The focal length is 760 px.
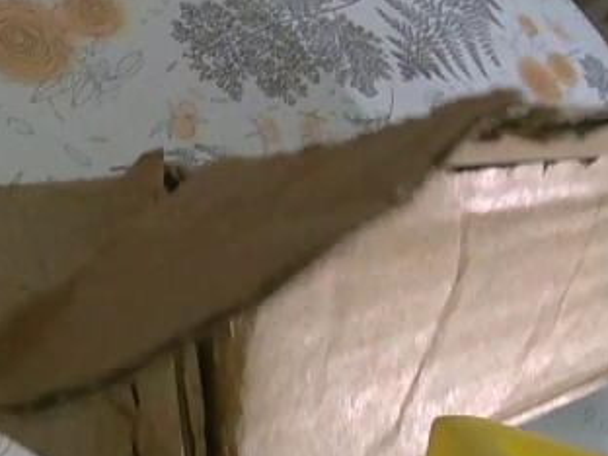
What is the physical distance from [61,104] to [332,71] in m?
0.164

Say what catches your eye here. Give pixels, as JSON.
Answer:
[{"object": "box", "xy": [394, 301]}]

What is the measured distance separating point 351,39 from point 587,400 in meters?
0.224

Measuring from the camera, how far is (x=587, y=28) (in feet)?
2.060

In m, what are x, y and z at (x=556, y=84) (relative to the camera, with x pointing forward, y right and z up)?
(0.551, 0.172, 0.100)

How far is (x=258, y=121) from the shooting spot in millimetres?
358

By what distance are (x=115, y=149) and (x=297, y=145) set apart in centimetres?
9.7

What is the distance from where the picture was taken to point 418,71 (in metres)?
0.459

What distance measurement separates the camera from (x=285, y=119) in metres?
0.370

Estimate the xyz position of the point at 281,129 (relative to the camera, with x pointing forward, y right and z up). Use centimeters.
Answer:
(36.5, -1.1, 4.7)

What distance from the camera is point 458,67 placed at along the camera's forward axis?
487mm

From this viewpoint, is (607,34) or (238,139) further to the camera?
(607,34)

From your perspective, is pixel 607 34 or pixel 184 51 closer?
pixel 184 51

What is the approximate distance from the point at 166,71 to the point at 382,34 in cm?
16.6

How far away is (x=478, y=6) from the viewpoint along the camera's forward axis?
542mm

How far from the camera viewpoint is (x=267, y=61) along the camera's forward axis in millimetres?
382

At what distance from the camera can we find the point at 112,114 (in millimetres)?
308

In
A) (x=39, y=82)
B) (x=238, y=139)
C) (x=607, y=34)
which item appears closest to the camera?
(x=39, y=82)
